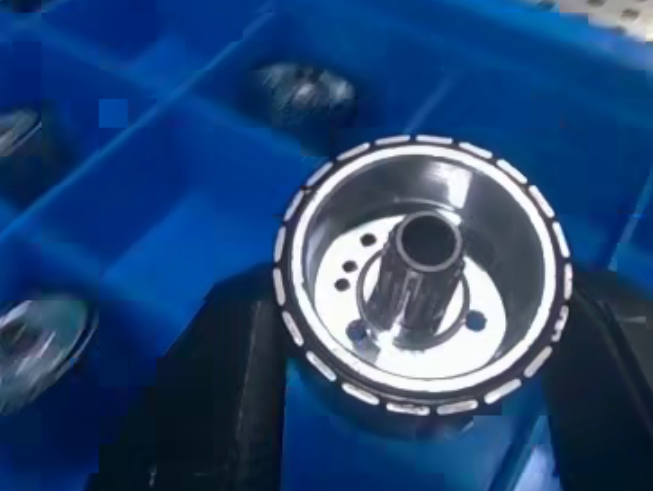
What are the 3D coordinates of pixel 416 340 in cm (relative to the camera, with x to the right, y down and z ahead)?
(1.2, 1.3, 9.4)

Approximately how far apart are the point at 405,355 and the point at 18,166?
0.437 ft

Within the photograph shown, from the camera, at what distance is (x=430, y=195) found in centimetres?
10.2

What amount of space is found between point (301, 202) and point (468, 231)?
25 mm

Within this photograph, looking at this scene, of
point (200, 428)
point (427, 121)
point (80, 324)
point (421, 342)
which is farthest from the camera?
point (427, 121)

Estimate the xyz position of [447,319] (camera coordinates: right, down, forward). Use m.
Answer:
(0.016, 0.010, 0.095)

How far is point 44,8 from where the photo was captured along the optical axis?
203 millimetres

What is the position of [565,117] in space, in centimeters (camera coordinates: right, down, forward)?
(6.0, -3.2, 17.5)

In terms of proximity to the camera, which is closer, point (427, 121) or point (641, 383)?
point (641, 383)

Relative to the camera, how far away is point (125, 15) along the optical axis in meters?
0.224

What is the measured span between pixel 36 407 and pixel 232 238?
0.071 metres

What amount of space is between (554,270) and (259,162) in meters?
0.100

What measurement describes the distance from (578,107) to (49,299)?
5.16 inches

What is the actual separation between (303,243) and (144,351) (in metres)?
0.072

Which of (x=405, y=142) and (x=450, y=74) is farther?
(x=450, y=74)

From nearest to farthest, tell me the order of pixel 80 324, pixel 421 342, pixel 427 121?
1. pixel 421 342
2. pixel 80 324
3. pixel 427 121

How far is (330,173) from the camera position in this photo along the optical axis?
3.89 inches

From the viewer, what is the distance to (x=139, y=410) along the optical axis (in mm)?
72

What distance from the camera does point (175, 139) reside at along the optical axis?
0.186 m

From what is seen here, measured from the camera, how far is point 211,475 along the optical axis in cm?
6.5

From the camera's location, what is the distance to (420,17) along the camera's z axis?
0.180 m

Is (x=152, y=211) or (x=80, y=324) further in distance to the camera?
(x=152, y=211)

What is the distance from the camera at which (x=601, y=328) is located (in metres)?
0.081
